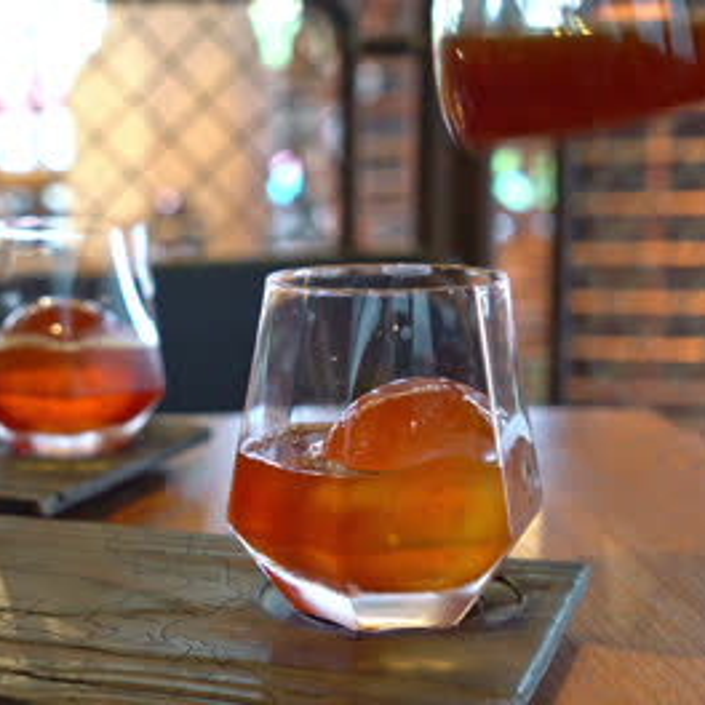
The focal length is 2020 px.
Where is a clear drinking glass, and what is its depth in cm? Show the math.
Location: (383, 441)
Opposite edges: (375, 628), (393, 265)
Span in pixels = sqrt((393 - 375)^2 + (628 - 265)^2) = 363 px
True span ≈ 10.8 cm
Depth = focal length * true span / span in pixels = 2020 * 10.8 / 363 = 60.1 cm
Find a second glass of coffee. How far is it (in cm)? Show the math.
Location: (65, 337)
Opposite edges: (60, 220), (70, 455)
Span in pixels = sqrt((70 - 60)^2 + (455 - 220)^2) = 235 px
True span ≈ 9.7 cm
Depth = focal length * true span / span in pixels = 2020 * 9.7 / 235 = 83.4 cm
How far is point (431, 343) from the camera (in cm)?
60.0
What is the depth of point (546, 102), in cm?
61.7
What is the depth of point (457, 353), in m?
0.600
